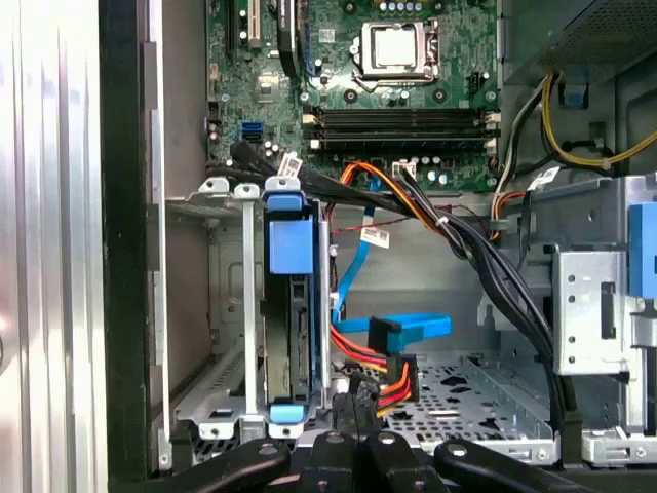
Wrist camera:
| estimated depth of the spot at pixel (602, 417) | 8 inches. |
| estimated depth of the spot at pixel (321, 122) | 13 inches. |
| estimated depth of the spot at pixel (545, 72) | 13 inches. |
| estimated depth of the spot at pixel (333, 32) | 13 inches. |
| estimated depth of the spot at pixel (600, 340) | 8 inches. |
| estimated depth of the spot at pixel (172, 109) | 10 inches. |
| depth reading for the spot at pixel (562, 135) | 14 inches. |
